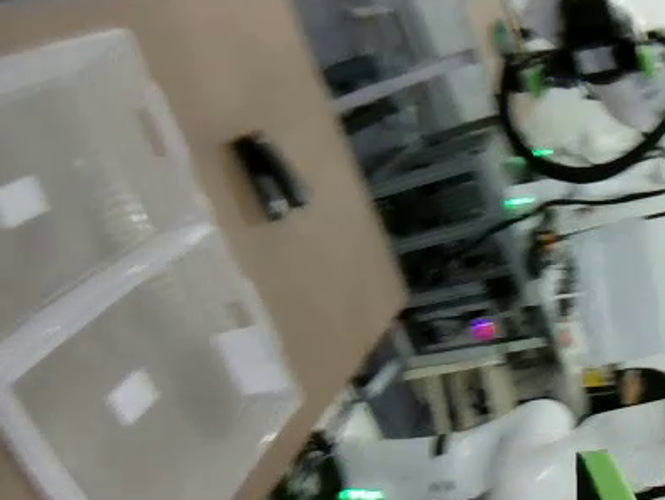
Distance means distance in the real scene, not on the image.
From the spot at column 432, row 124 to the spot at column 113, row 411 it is 3.604 metres.
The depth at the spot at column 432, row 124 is 3.896 metres.
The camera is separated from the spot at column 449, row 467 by 0.868 metres.
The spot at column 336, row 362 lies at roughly 0.860 metres from the camera.
